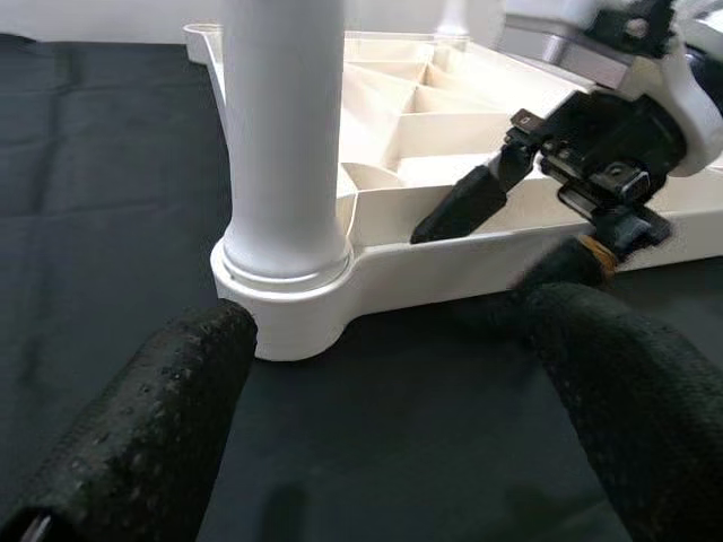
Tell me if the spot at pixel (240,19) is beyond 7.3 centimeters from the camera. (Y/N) Y
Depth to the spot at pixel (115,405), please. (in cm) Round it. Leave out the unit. 6
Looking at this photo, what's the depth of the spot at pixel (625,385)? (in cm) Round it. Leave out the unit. 7
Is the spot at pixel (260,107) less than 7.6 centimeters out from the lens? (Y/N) N
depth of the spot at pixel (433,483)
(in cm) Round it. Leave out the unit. 17
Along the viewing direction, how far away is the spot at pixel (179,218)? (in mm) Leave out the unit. 282
